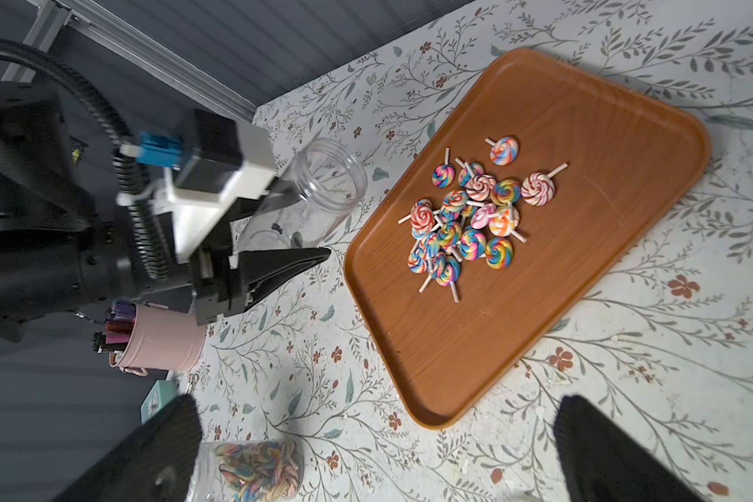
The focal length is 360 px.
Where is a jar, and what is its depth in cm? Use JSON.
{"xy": [245, 474], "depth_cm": 35.6}
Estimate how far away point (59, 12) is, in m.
0.629
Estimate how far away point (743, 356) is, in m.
0.207
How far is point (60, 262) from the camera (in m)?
0.202
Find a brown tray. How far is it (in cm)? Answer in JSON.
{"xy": [632, 144], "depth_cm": 28.0}
